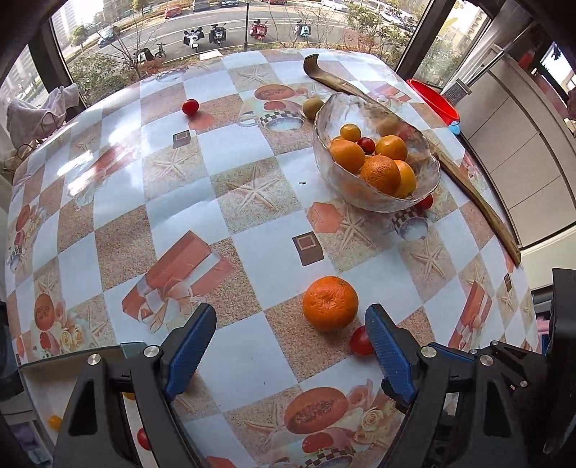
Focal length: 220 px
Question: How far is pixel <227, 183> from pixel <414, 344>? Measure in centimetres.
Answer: 18.3 cm

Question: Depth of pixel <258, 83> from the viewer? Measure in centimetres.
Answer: 24.0 cm

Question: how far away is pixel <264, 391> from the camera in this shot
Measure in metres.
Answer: 0.140 m

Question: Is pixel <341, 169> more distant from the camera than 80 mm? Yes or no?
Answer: yes

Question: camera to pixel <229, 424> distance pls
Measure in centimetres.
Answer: 12.6 cm

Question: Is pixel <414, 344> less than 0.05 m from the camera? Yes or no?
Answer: no

